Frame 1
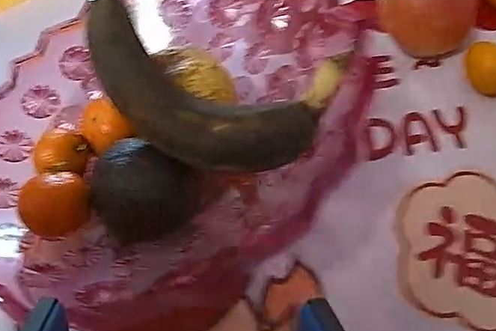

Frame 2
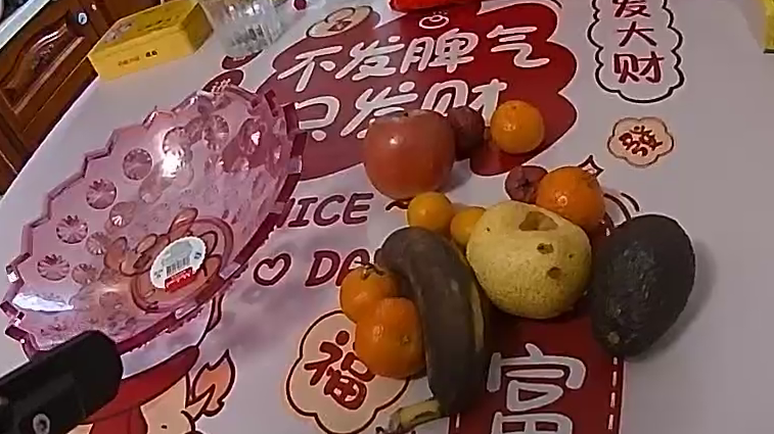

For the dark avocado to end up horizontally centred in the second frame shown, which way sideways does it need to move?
left
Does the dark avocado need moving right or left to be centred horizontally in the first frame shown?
right
